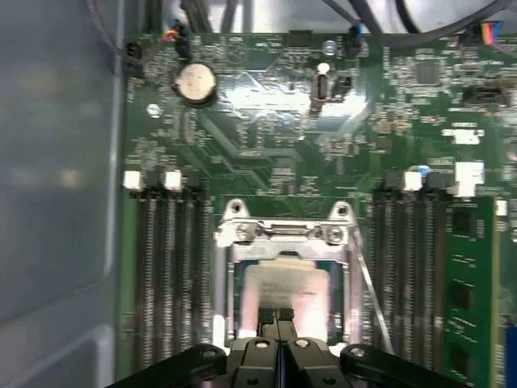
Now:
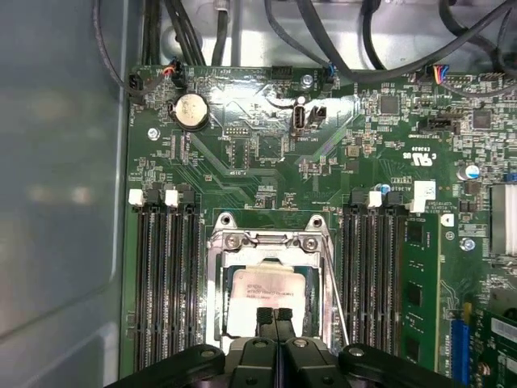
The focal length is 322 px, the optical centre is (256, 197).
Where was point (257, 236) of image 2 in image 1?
[272, 226]
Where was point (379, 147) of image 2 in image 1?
[414, 123]
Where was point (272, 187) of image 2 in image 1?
[290, 169]
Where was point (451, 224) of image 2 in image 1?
[503, 212]
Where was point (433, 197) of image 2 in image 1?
[481, 181]
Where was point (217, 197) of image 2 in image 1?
[227, 182]
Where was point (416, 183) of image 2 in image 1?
[458, 164]
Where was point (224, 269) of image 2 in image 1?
[235, 264]
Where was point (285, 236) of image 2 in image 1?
[305, 226]
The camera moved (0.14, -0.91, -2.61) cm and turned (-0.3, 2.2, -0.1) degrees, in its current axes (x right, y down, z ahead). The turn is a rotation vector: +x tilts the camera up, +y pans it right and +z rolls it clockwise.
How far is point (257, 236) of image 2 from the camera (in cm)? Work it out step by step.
In image 1: (272, 226)
Lens distortion: small
Corrected for the turn = (272, 226) rotated by (0.3, -2.2, 0.1) degrees = (260, 224)
Parallax in y = 224 − 236 = -12 px
Pixels from centre = 224 − 197 = 27 px
Depth = (focal length × move down − pixels from centre × move ahead) ÷ parallax = (322 × (-0.91) − 27 × (-2.61)) ÷ (-12) = (-293.02 − (-70.47)) ÷ (-12) = -222.55 ÷ (-12) = 18.5 cm
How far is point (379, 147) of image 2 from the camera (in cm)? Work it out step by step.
In image 1: (414, 123)
Lens distortion: small
Corrected for the turn = (414, 123) rotated by (0.3, -2.2, 0.1) degrees = (399, 123)
Parallax in y = 123 − 147 = -24 px
Pixels from centre = 123 − 197 = -74 px
Depth = (focal length × move down − pixels from centre × move ahead) ÷ parallax = (322 × (-0.91) − (-74) × (-2.61)) ÷ (-24) = (-293.02 − 193.14) ÷ (-24) = -486.16 ÷ (-24) = 20.3 cm
